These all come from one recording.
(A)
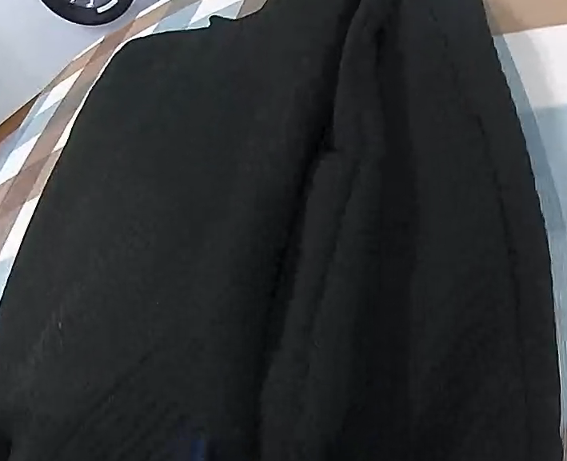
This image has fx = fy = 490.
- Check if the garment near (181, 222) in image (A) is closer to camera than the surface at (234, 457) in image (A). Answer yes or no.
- No
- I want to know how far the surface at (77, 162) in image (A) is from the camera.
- 11.3 in
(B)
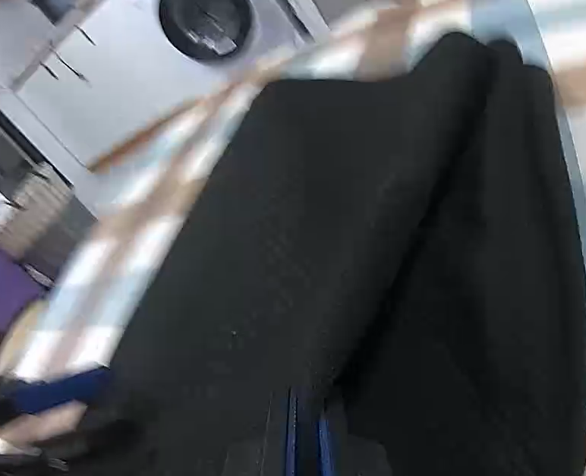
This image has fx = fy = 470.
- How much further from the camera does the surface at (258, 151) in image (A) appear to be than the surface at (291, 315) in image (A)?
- 1.9 in
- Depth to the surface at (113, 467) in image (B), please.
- 7.4 in
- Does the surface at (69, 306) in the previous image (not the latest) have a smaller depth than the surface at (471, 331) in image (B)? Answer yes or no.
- No
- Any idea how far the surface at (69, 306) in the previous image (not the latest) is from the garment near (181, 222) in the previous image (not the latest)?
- 2.5 in
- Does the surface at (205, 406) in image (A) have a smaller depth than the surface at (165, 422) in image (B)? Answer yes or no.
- Yes
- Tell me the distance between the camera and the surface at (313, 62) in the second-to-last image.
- 8.5 in
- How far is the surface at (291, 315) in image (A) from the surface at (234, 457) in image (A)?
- 1.8 in
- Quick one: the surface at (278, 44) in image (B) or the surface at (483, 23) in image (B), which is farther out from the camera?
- The surface at (278, 44) in image (B)
